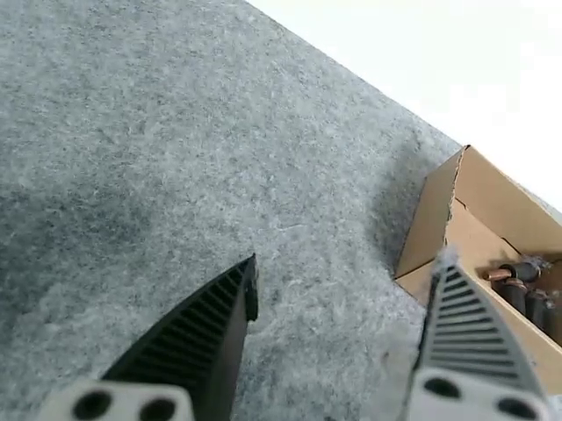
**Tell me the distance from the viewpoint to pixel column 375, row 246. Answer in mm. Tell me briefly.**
311 mm, roughly.

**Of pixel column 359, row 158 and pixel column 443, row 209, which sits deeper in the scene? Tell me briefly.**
Pixel column 359, row 158.

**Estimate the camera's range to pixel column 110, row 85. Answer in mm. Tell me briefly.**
It's 269 mm away.

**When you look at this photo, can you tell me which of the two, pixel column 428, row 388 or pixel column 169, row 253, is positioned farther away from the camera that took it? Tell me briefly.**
The more distant is pixel column 169, row 253.

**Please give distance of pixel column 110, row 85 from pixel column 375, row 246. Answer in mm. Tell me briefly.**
Around 225 mm.

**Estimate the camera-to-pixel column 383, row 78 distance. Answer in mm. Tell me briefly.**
Somewhere near 442 mm.

